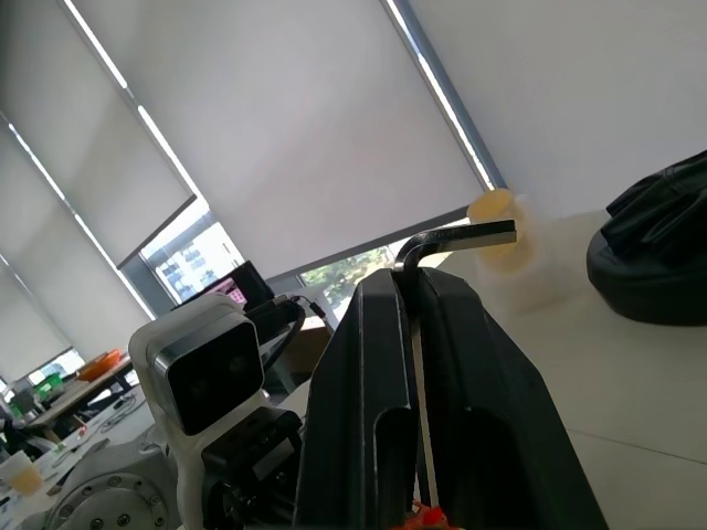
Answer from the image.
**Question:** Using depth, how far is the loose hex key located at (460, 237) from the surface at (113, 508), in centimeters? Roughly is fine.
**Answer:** Around 22 cm

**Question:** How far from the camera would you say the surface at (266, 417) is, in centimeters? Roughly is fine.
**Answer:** Around 20 cm

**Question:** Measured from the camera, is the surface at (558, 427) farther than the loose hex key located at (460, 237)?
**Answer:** No

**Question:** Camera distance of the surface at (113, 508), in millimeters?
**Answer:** Around 210 mm

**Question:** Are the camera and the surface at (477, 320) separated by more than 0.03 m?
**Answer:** Yes

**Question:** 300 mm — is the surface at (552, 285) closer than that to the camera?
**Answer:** No

